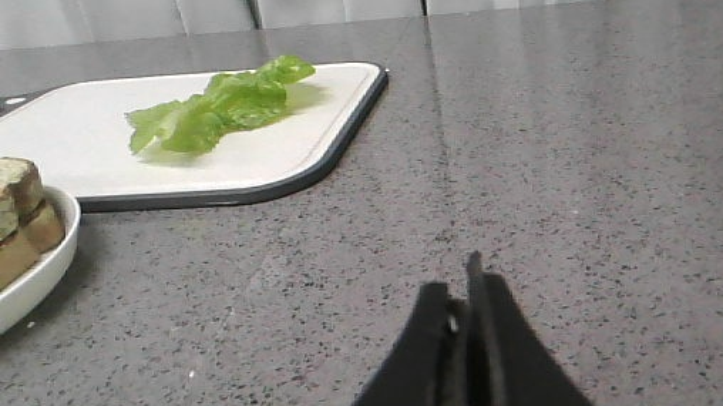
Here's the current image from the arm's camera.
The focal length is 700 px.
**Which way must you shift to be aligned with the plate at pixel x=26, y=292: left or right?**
Left

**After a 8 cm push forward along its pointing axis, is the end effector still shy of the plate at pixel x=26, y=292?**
Yes

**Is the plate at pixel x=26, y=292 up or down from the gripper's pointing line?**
Down

